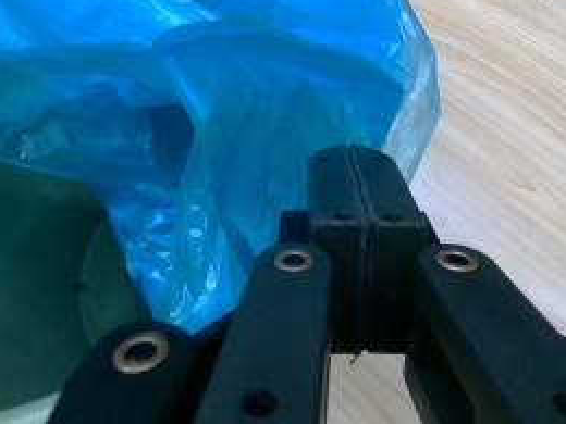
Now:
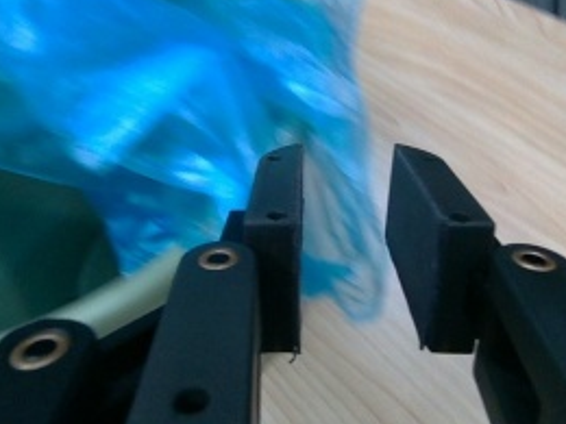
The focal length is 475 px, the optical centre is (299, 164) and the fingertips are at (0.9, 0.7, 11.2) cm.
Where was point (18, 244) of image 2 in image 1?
[9, 235]
